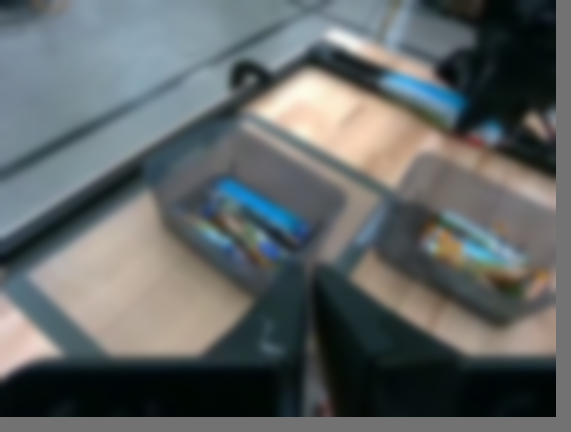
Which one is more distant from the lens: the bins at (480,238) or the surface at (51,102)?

The surface at (51,102)

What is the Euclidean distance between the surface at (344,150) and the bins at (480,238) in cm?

23.3 cm

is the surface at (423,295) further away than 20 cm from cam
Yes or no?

Yes

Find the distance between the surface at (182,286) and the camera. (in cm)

40.3 cm

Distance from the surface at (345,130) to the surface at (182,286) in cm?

37.3 cm

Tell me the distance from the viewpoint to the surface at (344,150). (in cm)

58.7 cm

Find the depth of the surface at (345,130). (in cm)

62.1 cm

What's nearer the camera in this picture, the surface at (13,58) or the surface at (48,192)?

The surface at (48,192)

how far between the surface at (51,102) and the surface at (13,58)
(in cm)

53.2 cm

